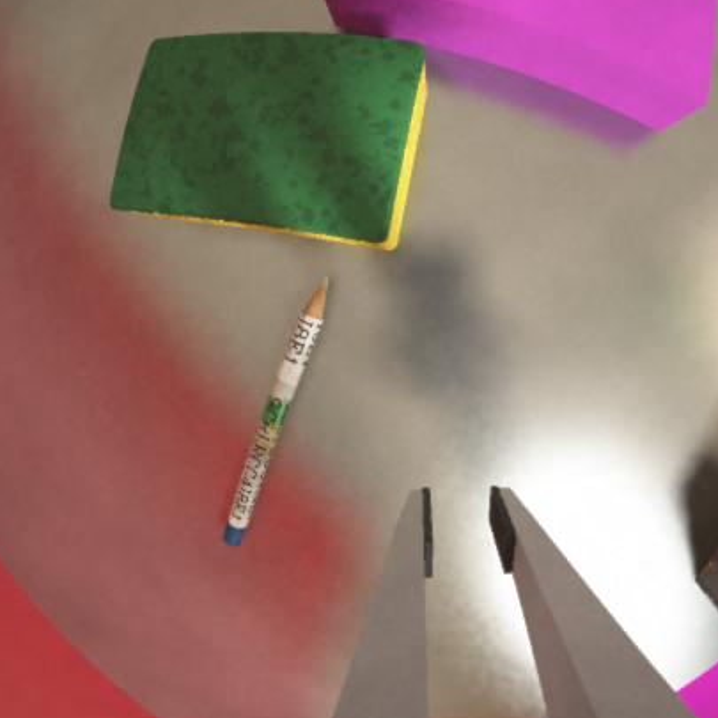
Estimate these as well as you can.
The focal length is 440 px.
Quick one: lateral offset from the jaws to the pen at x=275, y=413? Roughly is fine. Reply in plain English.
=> Roughly 6 centimetres to the left for the pen at x=275, y=413.
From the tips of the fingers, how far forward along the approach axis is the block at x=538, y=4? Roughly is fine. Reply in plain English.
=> The block at x=538, y=4 is 2 centimetres ahead.
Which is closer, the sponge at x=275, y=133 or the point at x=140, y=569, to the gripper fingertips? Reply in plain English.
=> It's the sponge at x=275, y=133 that's closer.
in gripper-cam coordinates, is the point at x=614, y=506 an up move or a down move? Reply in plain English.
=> That's a move down.
